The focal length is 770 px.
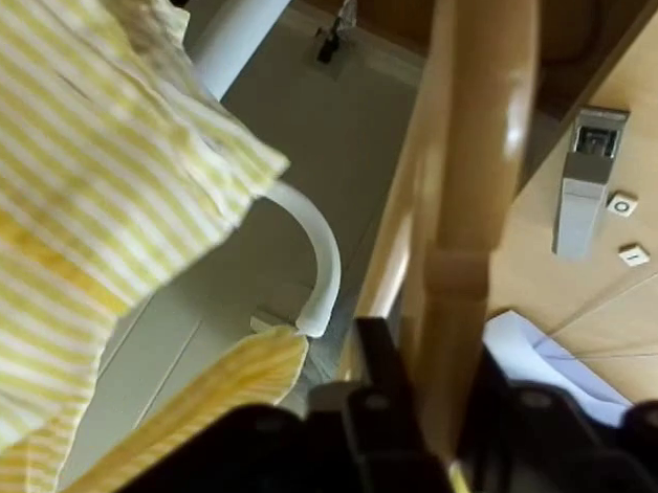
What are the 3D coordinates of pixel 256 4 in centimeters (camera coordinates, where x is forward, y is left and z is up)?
(54.8, 5.2, 17.1)

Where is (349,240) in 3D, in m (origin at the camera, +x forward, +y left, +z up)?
(1.256, -0.032, 0.010)

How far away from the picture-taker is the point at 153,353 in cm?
107.4

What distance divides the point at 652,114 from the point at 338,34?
914mm

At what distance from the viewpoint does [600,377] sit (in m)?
0.844

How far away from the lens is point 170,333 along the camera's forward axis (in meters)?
1.095

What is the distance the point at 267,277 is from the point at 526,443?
1.077 metres

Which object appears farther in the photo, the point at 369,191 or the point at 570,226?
the point at 369,191

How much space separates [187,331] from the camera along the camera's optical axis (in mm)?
1104

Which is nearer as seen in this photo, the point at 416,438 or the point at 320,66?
the point at 416,438

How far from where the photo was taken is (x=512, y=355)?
84.2 centimetres

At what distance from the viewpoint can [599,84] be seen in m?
0.581

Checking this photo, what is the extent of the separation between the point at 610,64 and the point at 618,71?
24 mm

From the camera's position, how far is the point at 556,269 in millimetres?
738

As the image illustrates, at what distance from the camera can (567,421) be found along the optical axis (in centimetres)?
12.3

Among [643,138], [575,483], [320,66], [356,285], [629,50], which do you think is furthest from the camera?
[320,66]

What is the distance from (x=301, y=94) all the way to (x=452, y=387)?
1.294m

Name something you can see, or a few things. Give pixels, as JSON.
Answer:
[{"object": "clothing hanger", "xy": [478, 124]}]
